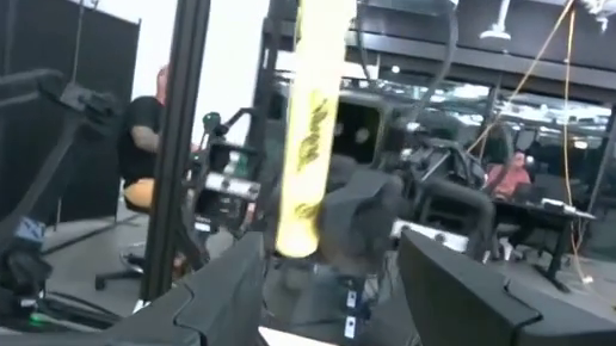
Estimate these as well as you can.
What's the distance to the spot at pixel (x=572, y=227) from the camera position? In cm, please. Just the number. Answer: 412
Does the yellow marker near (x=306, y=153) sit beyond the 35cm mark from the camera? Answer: no
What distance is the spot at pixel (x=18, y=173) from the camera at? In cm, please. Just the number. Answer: 264
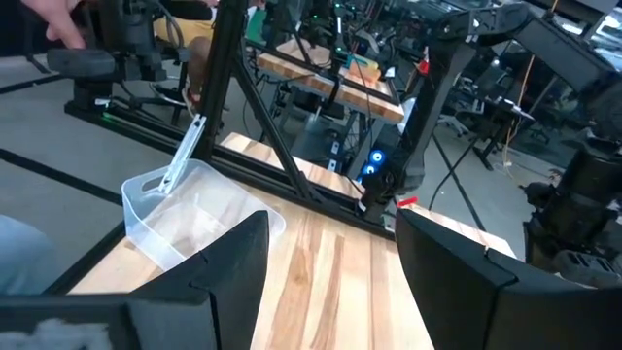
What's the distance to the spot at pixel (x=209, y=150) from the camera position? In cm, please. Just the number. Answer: 61
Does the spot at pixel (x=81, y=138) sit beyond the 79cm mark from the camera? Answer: yes
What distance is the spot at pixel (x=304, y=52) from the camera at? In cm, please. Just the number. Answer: 177
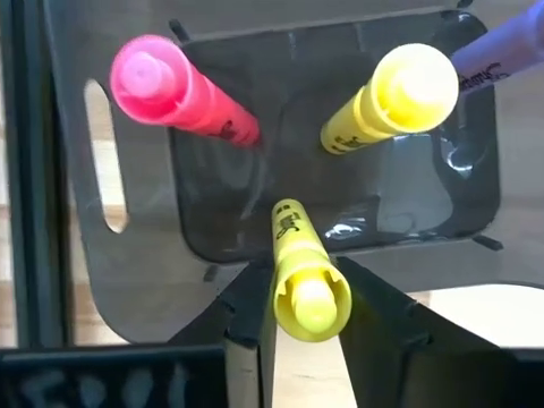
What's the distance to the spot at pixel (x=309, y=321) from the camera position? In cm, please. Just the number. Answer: 8
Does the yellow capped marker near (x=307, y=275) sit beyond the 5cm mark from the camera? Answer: yes
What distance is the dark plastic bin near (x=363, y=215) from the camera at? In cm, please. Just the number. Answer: 20
